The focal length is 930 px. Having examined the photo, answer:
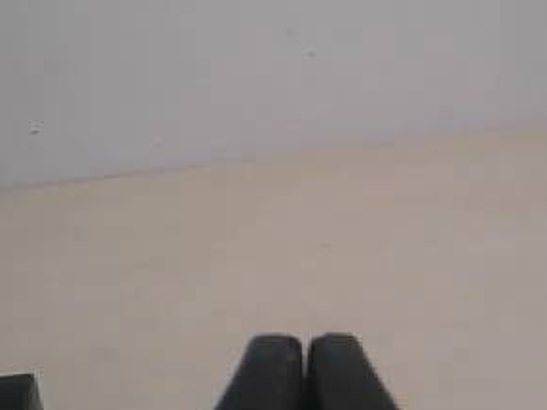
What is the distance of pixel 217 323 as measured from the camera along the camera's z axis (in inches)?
20.83

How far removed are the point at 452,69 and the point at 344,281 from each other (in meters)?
0.223

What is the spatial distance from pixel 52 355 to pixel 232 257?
13.0 centimetres

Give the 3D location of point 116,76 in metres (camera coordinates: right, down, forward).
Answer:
(-0.113, -0.093, 0.675)

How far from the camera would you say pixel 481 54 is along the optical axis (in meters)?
0.690

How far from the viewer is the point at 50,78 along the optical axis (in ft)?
2.203

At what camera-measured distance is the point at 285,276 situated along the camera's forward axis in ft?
1.858

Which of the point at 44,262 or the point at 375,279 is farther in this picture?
the point at 44,262

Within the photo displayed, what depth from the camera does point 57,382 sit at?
19.53 inches

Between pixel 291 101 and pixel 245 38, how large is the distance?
6.1 cm

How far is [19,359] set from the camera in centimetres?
51.8

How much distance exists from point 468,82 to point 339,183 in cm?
13.0

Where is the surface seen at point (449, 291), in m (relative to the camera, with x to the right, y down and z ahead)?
(0.100, 0.049, 0.535)

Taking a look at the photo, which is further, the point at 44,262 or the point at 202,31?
the point at 202,31

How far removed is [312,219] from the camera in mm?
626

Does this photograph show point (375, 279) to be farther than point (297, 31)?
No

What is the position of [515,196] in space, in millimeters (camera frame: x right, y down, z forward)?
(164, -6, 629)

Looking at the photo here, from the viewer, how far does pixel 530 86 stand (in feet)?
2.319

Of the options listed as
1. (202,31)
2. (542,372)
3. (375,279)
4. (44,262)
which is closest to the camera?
(542,372)

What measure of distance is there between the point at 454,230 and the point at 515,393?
0.160 metres

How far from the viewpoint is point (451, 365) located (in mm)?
477

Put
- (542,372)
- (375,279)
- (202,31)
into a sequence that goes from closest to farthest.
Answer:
(542,372), (375,279), (202,31)

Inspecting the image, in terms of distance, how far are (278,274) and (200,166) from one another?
0.573 feet
